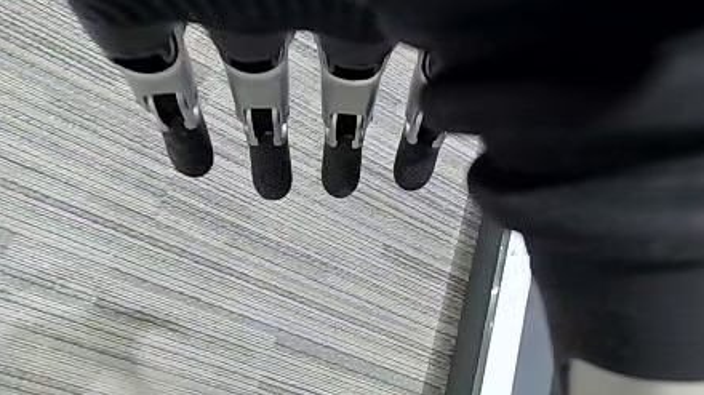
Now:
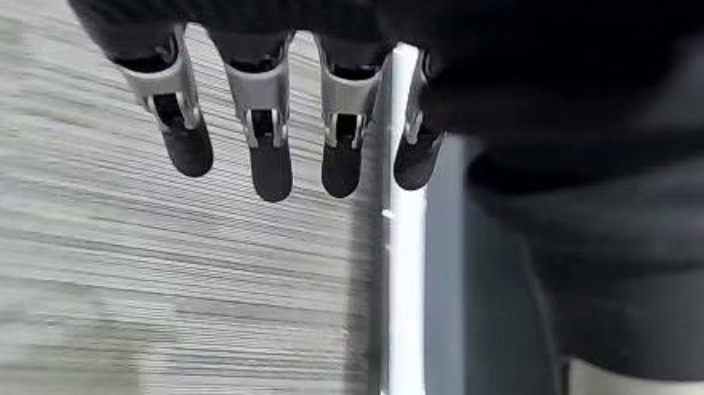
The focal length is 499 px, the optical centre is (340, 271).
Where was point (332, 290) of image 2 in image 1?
[418, 358]
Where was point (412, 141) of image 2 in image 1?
on the gripper
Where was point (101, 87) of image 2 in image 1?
hidden
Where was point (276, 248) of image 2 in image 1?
[377, 307]
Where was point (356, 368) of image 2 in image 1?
out of view
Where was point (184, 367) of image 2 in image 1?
out of view
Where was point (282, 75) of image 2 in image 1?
on the gripper
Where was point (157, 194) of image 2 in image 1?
[288, 235]
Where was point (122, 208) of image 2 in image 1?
[256, 241]
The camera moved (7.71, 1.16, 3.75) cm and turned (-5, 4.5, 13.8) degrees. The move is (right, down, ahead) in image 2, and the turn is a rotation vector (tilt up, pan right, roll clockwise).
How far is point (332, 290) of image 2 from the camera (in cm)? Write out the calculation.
In image 1: (418, 358)
Lens distortion: small
Corrected for the turn = (418, 358) rotated by (5, -4.5, -13.8) degrees = (391, 297)
Disparity in x = 391 - 332 = 59 px
Pixels from centre = 391 - 340 = 51 px
Depth = (focal length · move right - pixels from centre · move ahead) / disparity = (499 · 7.71 - 51 · 3.75) / 59 = (3847.29 - 191.25) / 59 = 3656.04 / 59 = 62.0 cm
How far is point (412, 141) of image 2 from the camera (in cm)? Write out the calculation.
In image 1: it moves with the camera, so can't triangulate
Depth ≈ 16.2 cm
